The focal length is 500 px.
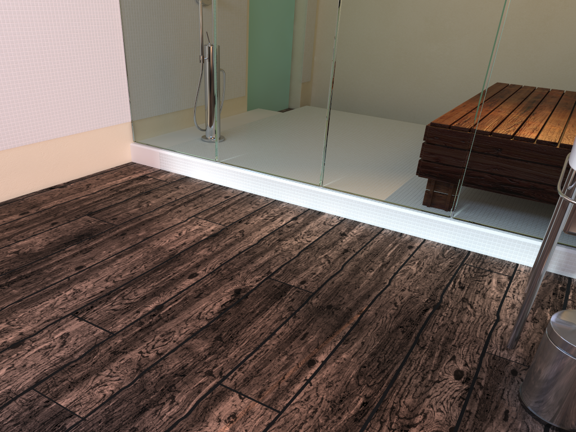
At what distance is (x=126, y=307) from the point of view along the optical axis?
178 centimetres

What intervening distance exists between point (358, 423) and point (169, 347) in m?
0.64

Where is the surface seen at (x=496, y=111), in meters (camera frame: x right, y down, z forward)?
(0.86, -0.51, 2.05)

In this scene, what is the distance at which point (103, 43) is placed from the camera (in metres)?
2.81

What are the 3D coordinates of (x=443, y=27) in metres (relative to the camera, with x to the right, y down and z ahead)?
(0.64, -0.85, 2.04)

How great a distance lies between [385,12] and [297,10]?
0.43m

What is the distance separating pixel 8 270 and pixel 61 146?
1.03 meters

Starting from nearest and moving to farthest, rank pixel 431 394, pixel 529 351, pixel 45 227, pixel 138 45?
pixel 431 394
pixel 529 351
pixel 45 227
pixel 138 45

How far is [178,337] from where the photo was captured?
1.65 m

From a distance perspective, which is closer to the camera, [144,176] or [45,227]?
[45,227]

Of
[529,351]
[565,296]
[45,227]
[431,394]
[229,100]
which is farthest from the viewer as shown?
[229,100]

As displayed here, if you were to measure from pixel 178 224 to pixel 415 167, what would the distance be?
45.8 inches

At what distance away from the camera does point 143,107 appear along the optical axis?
9.99 ft

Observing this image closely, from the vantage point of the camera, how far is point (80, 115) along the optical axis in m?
2.81

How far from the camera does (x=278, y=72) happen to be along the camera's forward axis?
2.49 meters

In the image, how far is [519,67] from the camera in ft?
6.41

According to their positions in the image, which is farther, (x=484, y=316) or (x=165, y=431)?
(x=484, y=316)

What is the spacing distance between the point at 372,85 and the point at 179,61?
1145 mm

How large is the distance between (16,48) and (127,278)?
4.41ft

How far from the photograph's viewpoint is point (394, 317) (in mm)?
1818

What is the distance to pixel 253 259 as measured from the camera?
2.15 metres

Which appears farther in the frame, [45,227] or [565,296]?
[45,227]

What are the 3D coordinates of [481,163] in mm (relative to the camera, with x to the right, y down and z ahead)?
(840, -315, 2168)
